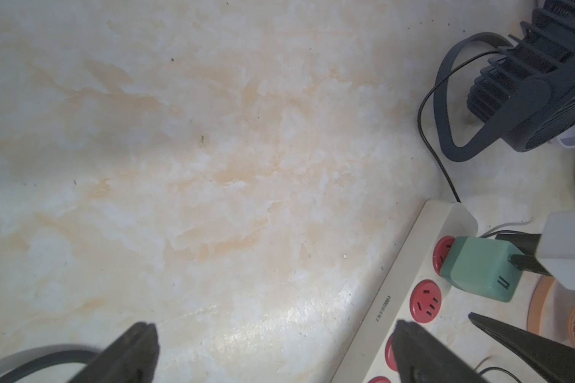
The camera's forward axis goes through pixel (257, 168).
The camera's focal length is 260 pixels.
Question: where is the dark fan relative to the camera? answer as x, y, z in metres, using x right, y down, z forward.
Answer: (0.203, -0.068, 0.179)

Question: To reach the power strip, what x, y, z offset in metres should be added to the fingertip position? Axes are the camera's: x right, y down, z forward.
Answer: (0.083, 0.100, 0.116)

